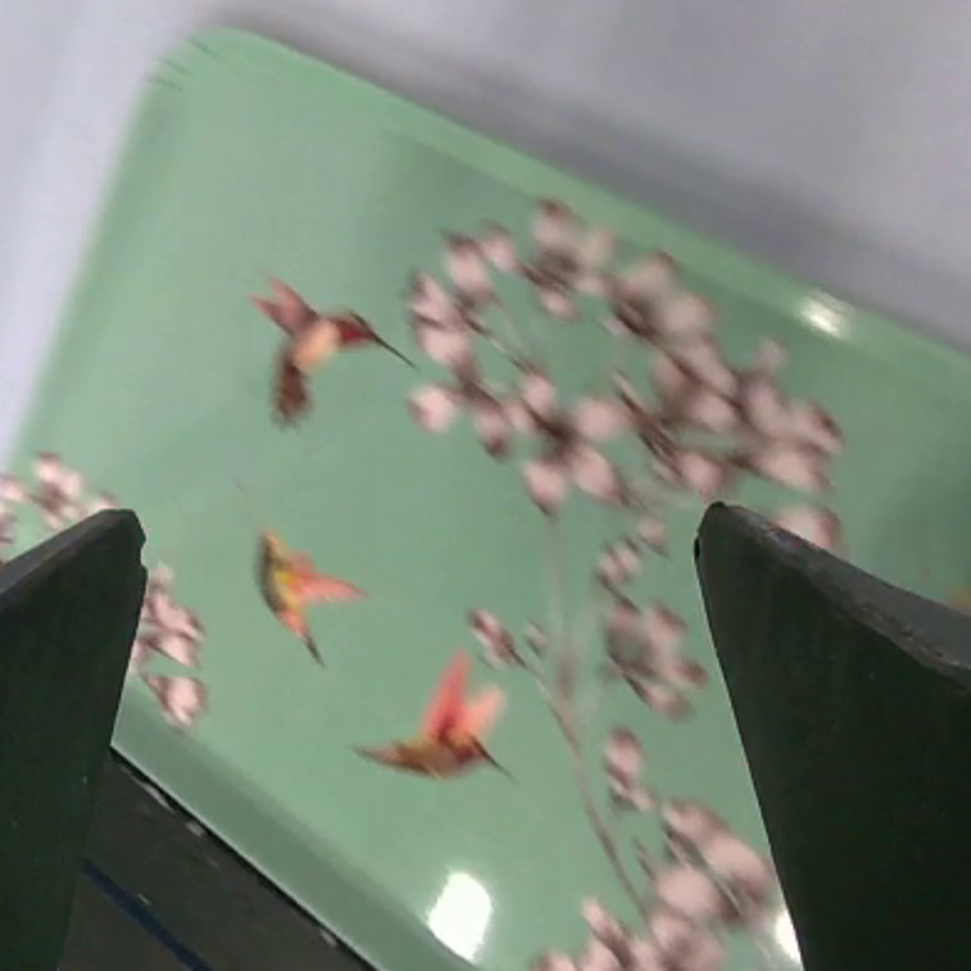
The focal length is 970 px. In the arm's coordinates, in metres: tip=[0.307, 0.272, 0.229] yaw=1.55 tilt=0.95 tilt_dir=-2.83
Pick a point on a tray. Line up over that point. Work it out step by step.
Tray: at (559, 848)
Where the gripper would land: (675, 457)
Gap right in the picture ≈ -0.045 m
Gap up in the picture ≈ -0.148 m
Picture right, in the arm's axes = (cos(yaw), sin(yaw)) = (cos(1.55), sin(1.55)) = (0.021, 1.000)
Picture up, in the arm's axes = (-sin(yaw), cos(yaw)) = (-1.000, 0.021)
Move = gap right × picture right + gap up × picture up = -0.045 × (0.021, 1.000) + (-0.148) × (-1.000, 0.021) = (0.147, -0.048) m
Target = tip + move = (0.307, 0.272) + (0.147, -0.048) = (0.454, 0.224) m
Length of the move = √(0.147² + (-0.048)²) = 0.155 m
Lined up to begin with (within 0.02 m)? 0.155 ≥ 0.02, so no
